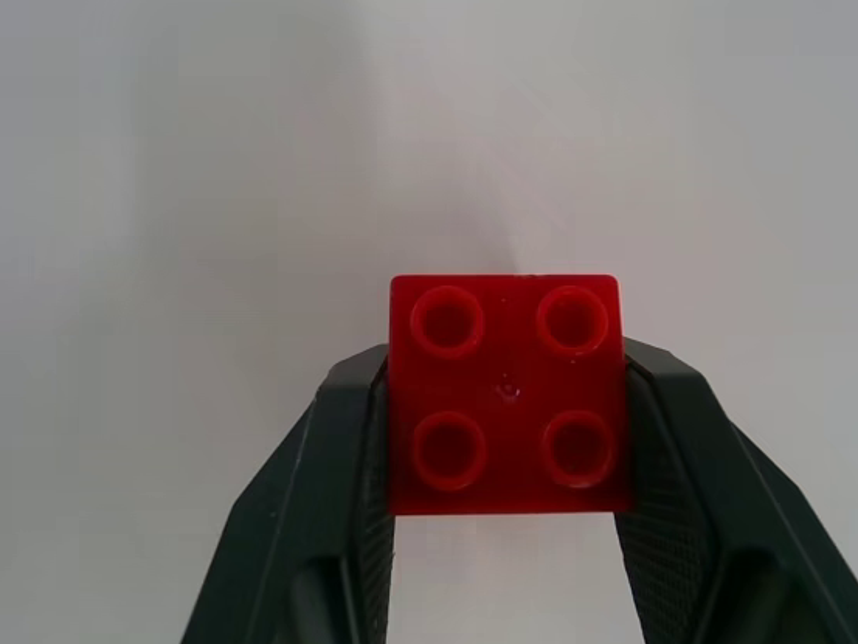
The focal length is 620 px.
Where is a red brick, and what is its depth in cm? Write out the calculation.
Location: (506, 391)
Endpoints: (507, 275), (509, 513)
Span in pixels = sqrt((509 - 507)^2 + (513 - 275)^2) = 238 px
True span ≈ 3.0 cm
Distance from the camera = focal length * true span / span in pixels = 620 * 3.0 / 238 = 7.8 cm
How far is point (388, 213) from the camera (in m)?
0.130
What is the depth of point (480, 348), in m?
0.080
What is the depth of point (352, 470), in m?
0.063
